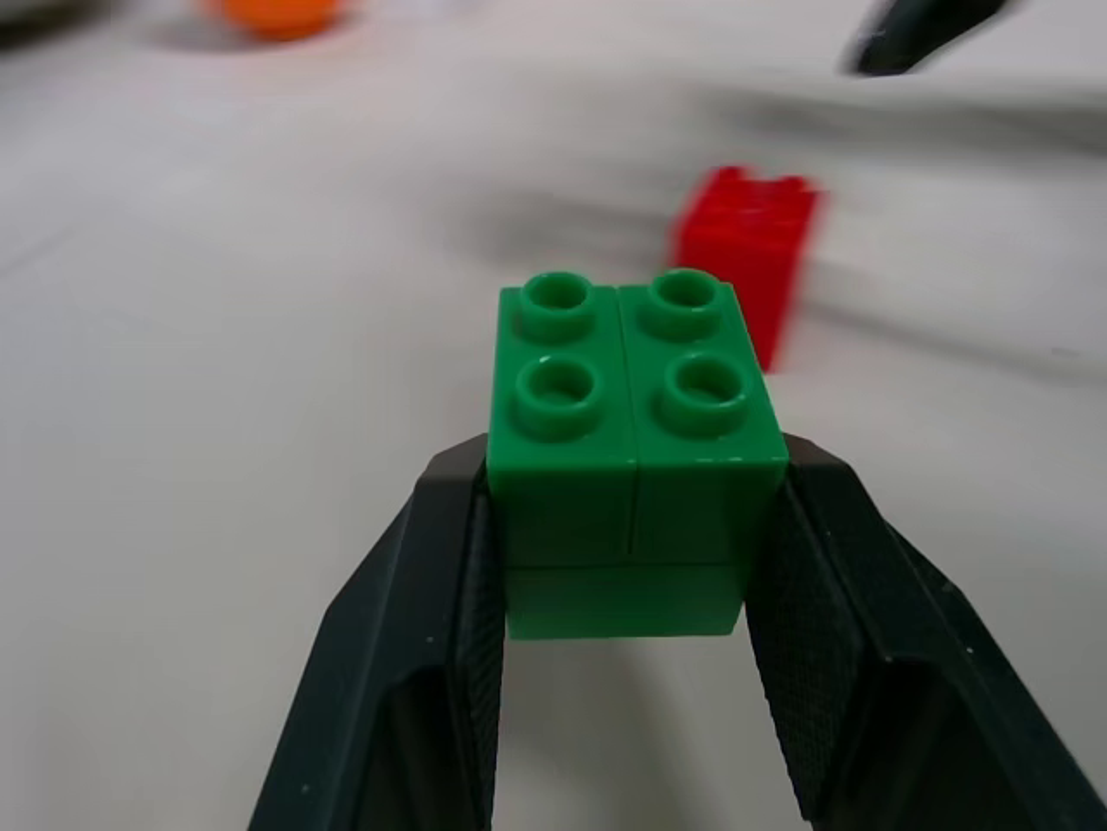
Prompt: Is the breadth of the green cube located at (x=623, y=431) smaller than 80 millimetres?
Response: yes

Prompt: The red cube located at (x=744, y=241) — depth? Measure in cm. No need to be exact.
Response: 16 centimetres

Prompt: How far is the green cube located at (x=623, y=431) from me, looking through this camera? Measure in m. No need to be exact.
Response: 0.08 metres

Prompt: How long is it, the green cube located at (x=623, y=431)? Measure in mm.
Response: 48 millimetres

